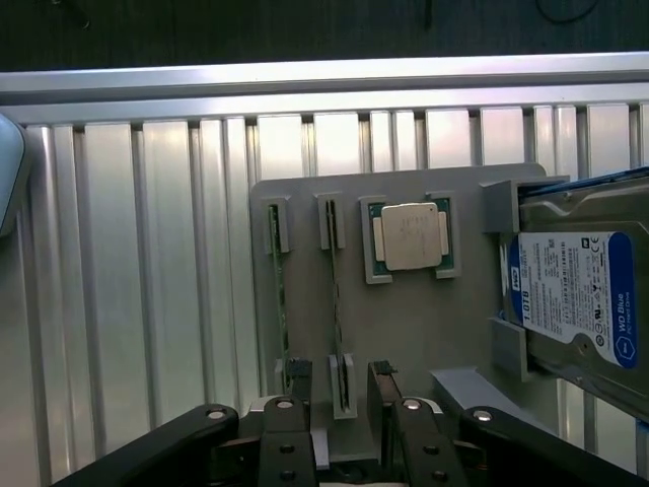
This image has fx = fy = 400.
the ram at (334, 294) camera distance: 272 mm
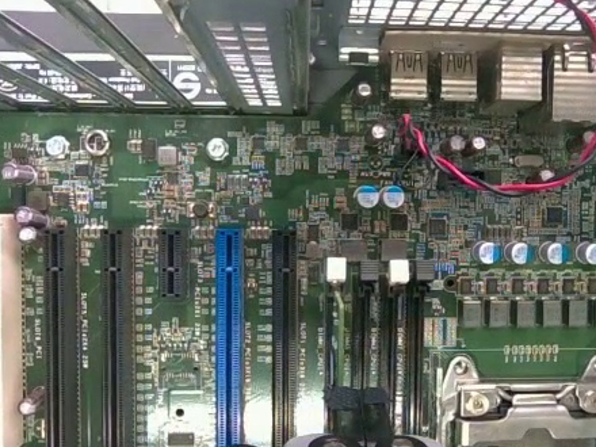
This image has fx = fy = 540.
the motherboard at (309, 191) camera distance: 203 mm
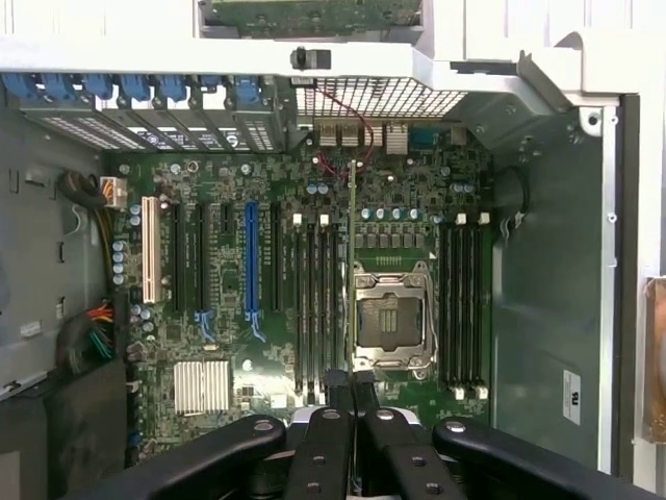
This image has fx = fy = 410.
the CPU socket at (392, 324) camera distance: 351 mm
